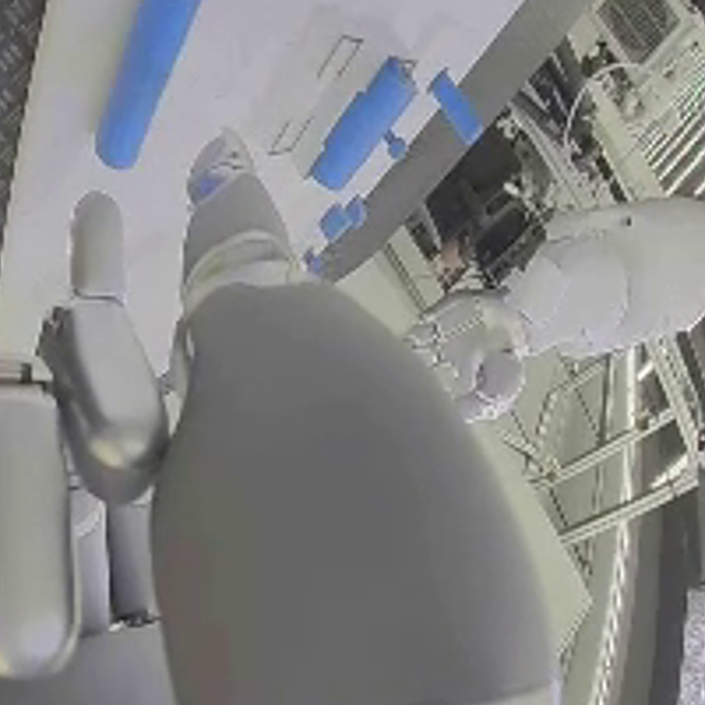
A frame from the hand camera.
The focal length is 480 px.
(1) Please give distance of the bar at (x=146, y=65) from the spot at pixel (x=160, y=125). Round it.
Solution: The distance is about 5 cm.
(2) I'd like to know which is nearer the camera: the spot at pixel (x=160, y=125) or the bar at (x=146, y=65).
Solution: That's the bar at (x=146, y=65).
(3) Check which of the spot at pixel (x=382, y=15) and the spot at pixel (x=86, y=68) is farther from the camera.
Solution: The more distant is the spot at pixel (x=382, y=15).
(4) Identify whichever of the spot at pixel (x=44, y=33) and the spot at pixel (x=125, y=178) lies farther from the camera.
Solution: The more distant is the spot at pixel (x=125, y=178).
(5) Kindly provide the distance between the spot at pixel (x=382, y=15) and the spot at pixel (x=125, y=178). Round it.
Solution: The distance is about 13 cm.
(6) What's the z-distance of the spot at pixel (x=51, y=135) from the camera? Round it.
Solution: Roughly 11 cm.
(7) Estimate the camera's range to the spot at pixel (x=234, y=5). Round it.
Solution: The spot at pixel (x=234, y=5) sits about 13 cm away.
